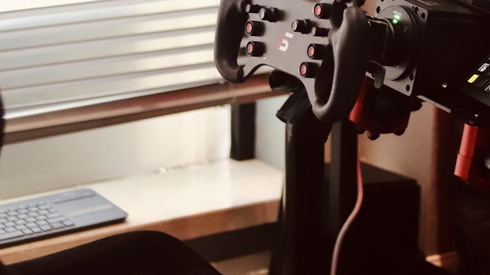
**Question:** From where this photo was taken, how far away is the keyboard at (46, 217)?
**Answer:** 266 centimeters

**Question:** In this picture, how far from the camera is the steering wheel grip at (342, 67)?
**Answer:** 195 centimeters

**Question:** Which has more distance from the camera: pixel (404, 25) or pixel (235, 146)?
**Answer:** Pixel (235, 146)

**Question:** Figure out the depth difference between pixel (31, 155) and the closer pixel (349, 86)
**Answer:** 88 centimeters

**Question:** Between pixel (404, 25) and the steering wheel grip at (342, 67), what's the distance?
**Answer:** 16 centimeters

